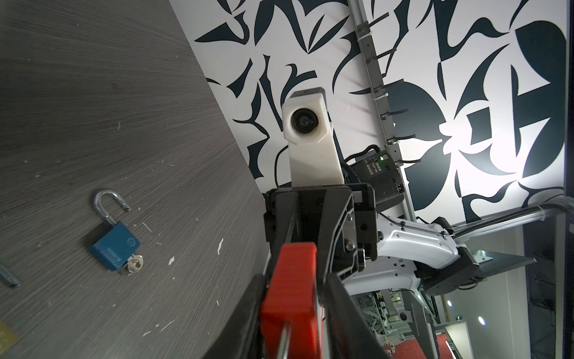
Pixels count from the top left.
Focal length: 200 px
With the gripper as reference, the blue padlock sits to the left.
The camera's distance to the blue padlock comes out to 21.4 cm.
